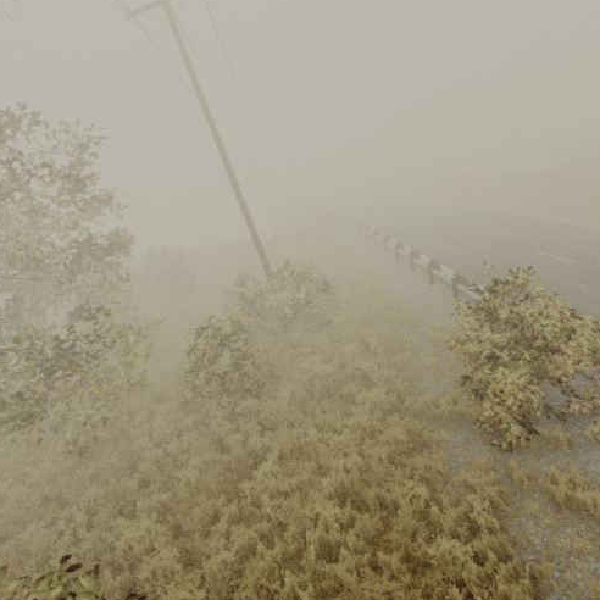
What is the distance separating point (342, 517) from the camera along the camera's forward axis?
254 inches

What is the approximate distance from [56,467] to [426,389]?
28.5 ft

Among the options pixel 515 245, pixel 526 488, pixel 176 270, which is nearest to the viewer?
pixel 526 488

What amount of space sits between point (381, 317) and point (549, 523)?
26.4 ft

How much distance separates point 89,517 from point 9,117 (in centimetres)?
840

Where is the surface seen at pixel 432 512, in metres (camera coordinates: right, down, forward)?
(2.01, 3.19, 6.30)

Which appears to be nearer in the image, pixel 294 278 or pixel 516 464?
pixel 516 464

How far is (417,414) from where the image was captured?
8.48 metres

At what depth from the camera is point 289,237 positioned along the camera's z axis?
97.0 feet

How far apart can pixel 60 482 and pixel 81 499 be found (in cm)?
108

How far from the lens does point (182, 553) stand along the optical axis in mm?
6802

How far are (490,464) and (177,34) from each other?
14829mm

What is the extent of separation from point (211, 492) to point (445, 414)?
4695mm

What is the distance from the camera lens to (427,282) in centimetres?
1534

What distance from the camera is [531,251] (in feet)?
49.2

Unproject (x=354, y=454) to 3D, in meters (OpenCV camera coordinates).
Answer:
(1.02, 2.86, 7.69)

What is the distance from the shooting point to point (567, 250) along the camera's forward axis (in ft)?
46.8

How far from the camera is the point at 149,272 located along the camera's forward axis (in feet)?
69.9

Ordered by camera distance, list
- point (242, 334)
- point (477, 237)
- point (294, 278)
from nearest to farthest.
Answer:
point (242, 334) < point (294, 278) < point (477, 237)

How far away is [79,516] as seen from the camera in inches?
302

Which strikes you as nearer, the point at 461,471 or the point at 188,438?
the point at 461,471

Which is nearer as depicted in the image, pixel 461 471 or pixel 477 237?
pixel 461 471
